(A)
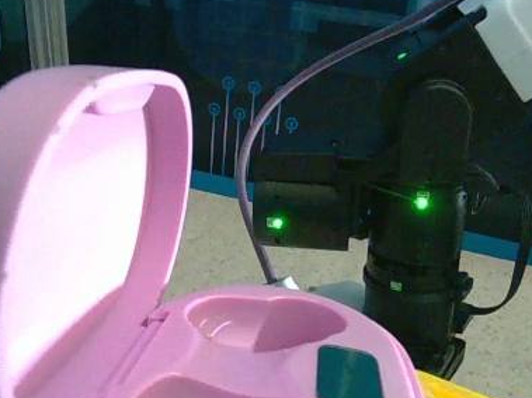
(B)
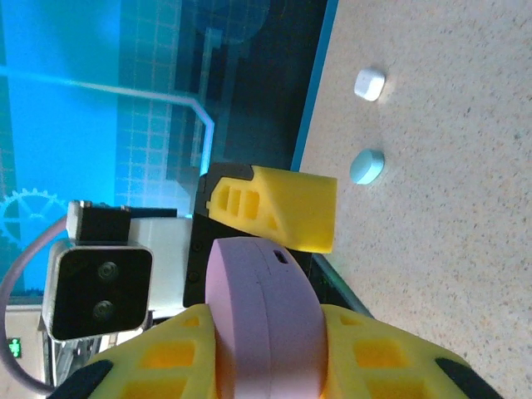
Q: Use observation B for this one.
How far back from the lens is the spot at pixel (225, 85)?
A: 28.3 in.
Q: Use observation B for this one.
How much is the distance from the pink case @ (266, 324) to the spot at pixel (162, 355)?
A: 0.9 in.
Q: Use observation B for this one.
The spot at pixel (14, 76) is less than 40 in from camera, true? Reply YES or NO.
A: YES.
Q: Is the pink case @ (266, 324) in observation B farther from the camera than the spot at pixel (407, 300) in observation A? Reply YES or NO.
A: NO.
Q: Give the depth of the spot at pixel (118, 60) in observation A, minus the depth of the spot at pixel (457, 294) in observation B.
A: 16.5 in.
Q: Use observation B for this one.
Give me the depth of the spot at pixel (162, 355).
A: 2.8 in.
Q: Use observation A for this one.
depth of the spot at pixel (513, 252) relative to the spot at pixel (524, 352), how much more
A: 7.0 in.
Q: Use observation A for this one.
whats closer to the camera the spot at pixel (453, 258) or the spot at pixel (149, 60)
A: The spot at pixel (453, 258).
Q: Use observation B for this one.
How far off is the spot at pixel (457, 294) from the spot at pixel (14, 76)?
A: 31.8 in.
